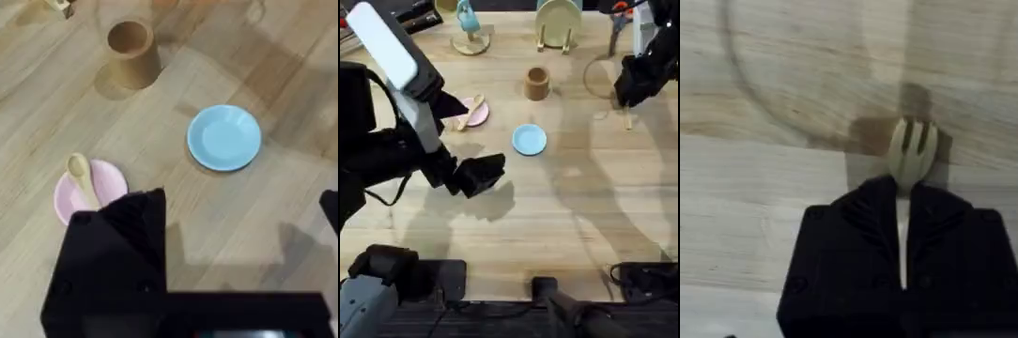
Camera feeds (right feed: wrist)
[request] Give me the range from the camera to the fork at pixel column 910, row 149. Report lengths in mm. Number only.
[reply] 199
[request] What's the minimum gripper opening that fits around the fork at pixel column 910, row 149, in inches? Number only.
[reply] 1
